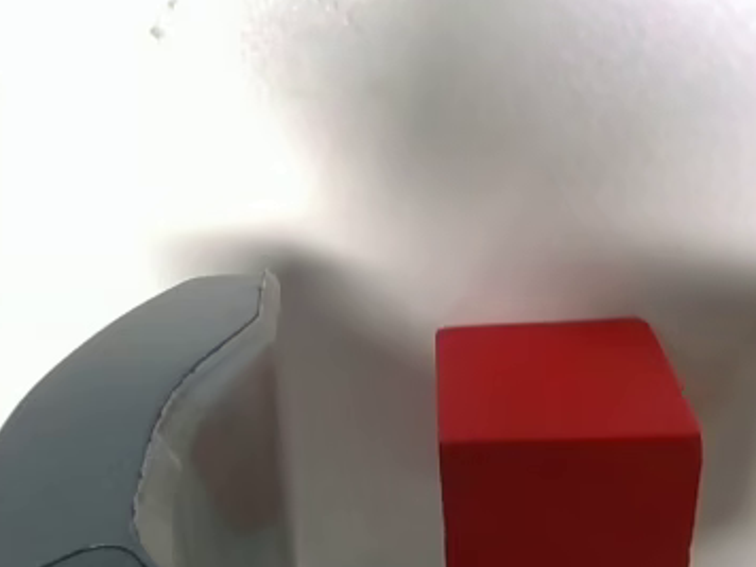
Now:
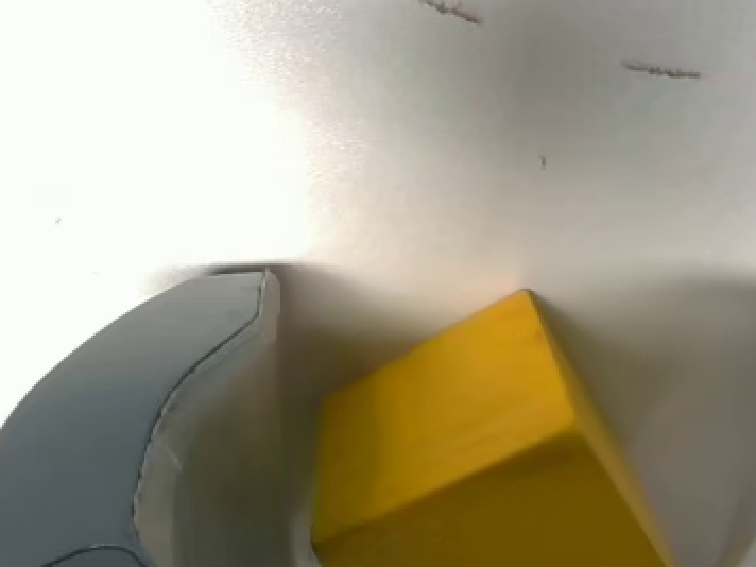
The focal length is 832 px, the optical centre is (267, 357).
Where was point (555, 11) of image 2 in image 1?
out of view
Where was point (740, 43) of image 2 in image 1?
out of view
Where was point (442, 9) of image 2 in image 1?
out of view
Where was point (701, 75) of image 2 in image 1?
out of view
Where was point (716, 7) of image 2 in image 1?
out of view
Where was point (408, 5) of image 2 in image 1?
out of view
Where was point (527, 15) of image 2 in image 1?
out of view
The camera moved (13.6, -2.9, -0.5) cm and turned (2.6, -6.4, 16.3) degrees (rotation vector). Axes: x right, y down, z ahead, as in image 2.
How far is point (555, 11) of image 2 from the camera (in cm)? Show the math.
Match in image 1: out of view, so can't triangulate
Estimated depth ≈ 11.4 cm
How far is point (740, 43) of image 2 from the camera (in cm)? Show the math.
Match in image 1: out of view, so can't triangulate
Estimated depth ≈ 11.3 cm
